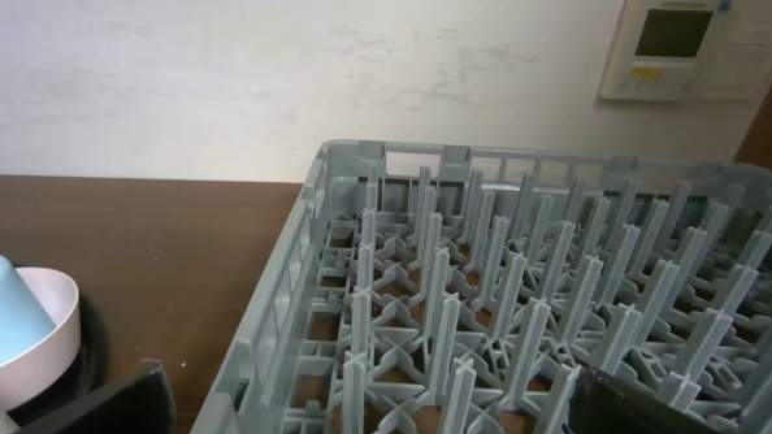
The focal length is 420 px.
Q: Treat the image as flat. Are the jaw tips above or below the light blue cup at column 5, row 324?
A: Below
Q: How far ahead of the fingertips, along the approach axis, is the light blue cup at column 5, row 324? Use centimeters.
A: Approximately 14.0 centimeters
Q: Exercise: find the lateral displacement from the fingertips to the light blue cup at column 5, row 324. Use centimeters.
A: 22.9 centimeters left
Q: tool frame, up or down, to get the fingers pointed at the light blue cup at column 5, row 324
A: Down
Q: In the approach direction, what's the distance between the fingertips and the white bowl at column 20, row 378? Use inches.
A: Approximately 5.0 inches
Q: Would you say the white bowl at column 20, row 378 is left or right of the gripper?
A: Left
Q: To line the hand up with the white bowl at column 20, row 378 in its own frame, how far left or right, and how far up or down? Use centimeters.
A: 22.2 centimeters left, then 12.2 centimeters down
